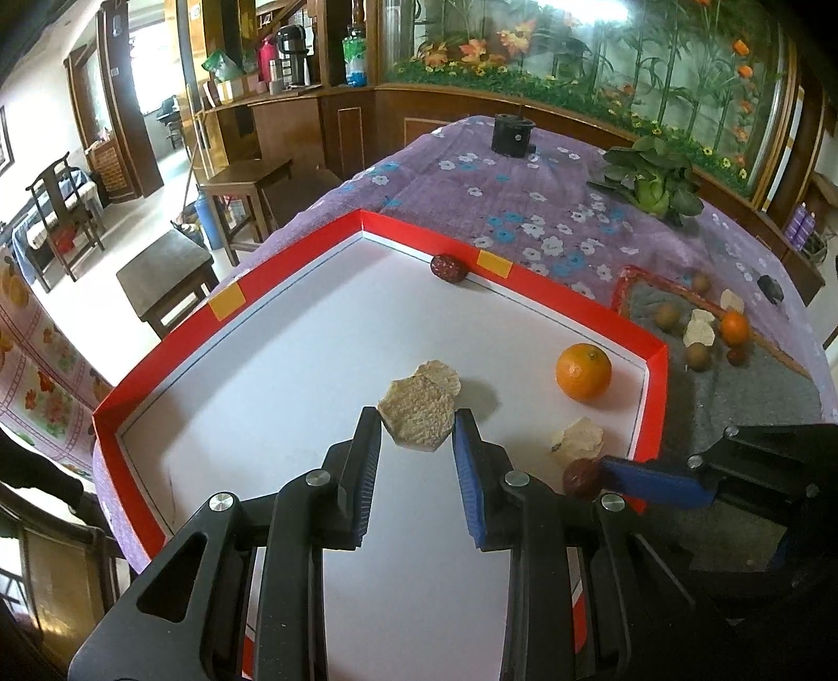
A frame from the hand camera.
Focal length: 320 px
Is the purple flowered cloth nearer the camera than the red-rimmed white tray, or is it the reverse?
red-rimmed white tray
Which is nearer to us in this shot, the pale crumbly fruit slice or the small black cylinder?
pale crumbly fruit slice
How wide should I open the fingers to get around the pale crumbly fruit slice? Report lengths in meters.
0.027
